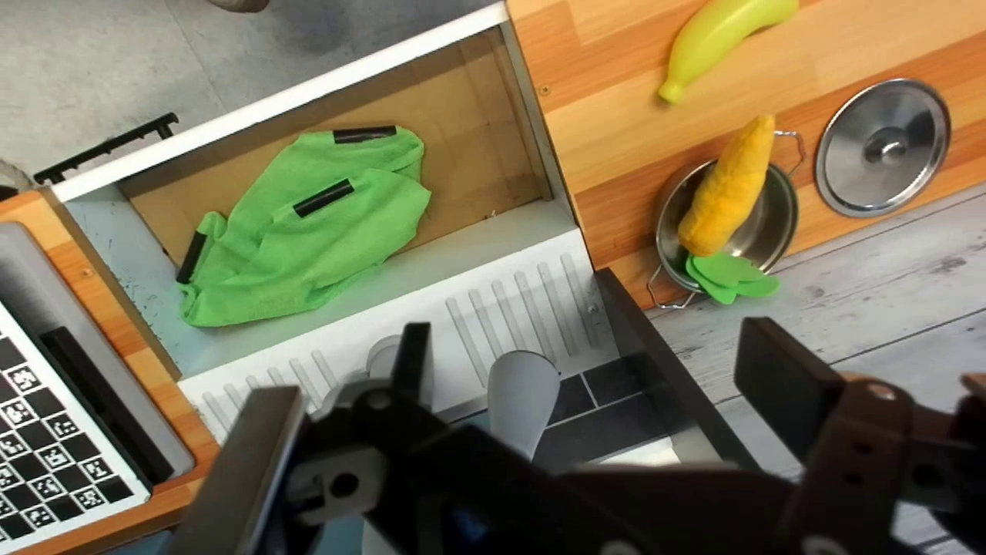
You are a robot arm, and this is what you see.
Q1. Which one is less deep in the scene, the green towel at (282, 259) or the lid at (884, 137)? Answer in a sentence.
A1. Comparing how far the green towel at (282, 259) and the lid at (884, 137) are from the camera, the nearer is the lid.

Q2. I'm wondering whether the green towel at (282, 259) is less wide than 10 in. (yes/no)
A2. Yes

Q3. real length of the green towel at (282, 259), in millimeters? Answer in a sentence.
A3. The span of the green towel at (282, 259) along its longest direction is 249 mm.

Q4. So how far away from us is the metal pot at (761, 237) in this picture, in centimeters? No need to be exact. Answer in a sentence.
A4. From where the picture was taken, the metal pot at (761, 237) is about 39 cm away.

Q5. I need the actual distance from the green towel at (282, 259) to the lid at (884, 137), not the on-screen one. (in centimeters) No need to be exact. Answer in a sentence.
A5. In the real scene, the green towel at (282, 259) and the lid at (884, 137) are separated by 45 cm, point to point.

